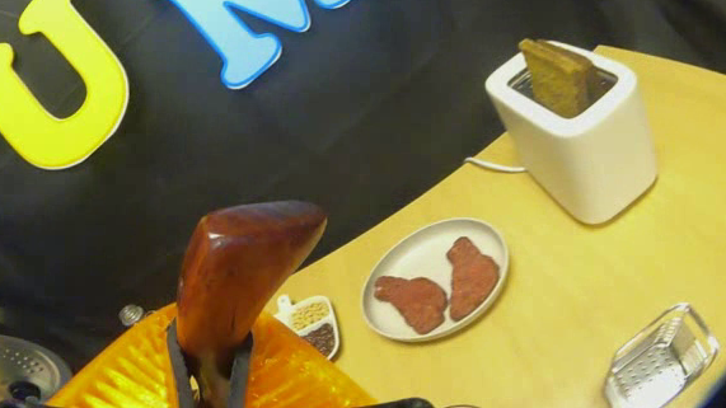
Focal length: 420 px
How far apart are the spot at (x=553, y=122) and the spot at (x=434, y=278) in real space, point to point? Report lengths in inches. 10.9
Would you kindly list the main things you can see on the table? Toaster with bread, oval plate with meat-like pieces, divided dish, metal grater
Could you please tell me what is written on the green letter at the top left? The letter at the top left is actually yellow, not green, and nothing appears to be written on it.
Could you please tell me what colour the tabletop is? Light yellowish tan
